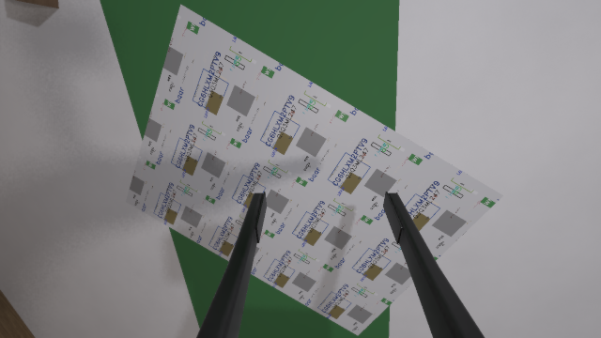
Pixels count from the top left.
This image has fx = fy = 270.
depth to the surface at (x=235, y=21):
20.6 centimeters
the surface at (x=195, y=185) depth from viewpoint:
26.8 centimeters
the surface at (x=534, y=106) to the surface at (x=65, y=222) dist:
48.4 centimeters
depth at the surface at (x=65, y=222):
32.5 centimeters
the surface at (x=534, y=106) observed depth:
18.9 centimeters
